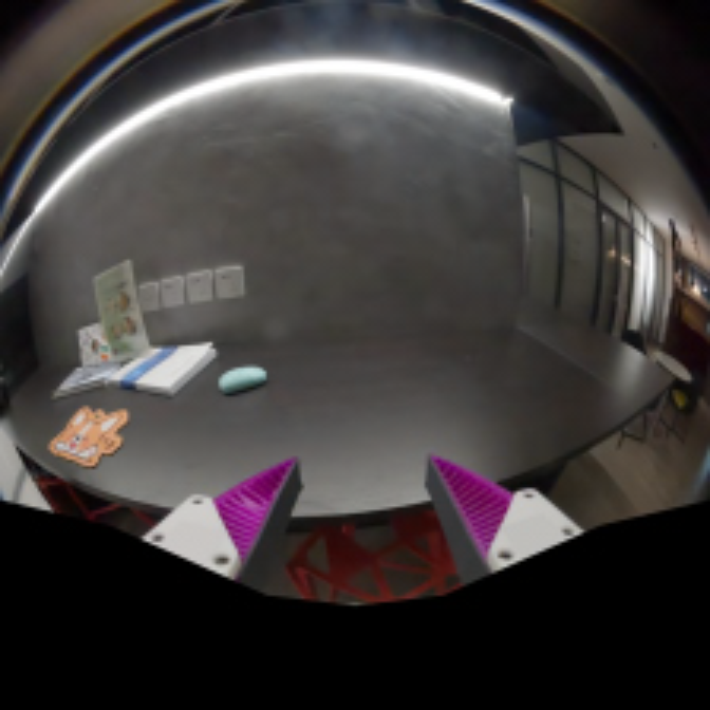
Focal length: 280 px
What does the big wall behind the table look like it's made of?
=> It looks like grey concrete or plaster.
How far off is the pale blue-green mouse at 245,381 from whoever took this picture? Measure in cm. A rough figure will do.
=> 54
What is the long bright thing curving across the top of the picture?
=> A strip light
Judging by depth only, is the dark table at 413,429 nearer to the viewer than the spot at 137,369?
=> Yep.
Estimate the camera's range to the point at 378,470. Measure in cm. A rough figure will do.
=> 34
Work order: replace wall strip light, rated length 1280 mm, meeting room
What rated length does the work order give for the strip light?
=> 1280 mm
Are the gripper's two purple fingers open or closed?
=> They are open, with a wide gap between them.
